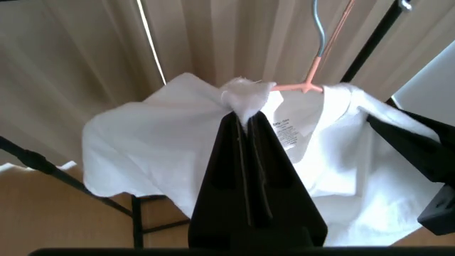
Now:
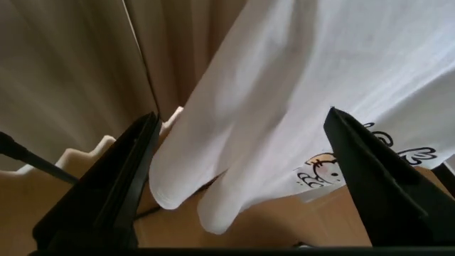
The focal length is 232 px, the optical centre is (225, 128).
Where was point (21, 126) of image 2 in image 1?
[67, 136]
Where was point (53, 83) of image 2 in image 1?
[94, 106]
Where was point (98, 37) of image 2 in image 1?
[132, 74]
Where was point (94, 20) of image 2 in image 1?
[130, 61]
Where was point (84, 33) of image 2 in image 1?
[121, 70]
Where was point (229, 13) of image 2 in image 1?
[249, 60]
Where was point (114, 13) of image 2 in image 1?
[146, 57]
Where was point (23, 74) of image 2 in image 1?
[72, 98]
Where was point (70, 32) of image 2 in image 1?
[110, 70]
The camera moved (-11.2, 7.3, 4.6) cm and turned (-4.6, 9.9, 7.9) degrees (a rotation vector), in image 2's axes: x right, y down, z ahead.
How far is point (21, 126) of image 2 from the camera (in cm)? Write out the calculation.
Same point in image 1: (67, 136)
Lens distortion: small
Without the rotation = (67, 136) rotated by (4.6, -9.9, -7.9) degrees = (2, 145)
Shift in x = 2 − 21 = -19 px
Pixels from centre = 2 − 225 = -223 px
Depth = (focal length × move right − pixels from centre × move ahead) / shift = (232 × (-11.2) − (-223) × 4.6) / (-19) = (-2598.4 − (-1025.8)) / (-19) = -1572.6 / (-19) = 82.8 cm
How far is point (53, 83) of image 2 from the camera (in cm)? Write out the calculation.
Same point in image 1: (94, 106)
Lens distortion: small
Without the rotation = (94, 106) rotated by (4.6, -9.9, -7.9) degrees = (30, 107)
Shift in y = 107 − 83 = 24 px
Pixels from centre = 107 − 128 = -21 px
Depth = (focal length × move down − pixels from centre × move ahead) / shift = (232 × 7.3 − (-21) × 4.6) / 24 = (1693.6 − (-96.6)) / 24 = 1790.2 / 24 = 74.6 cm
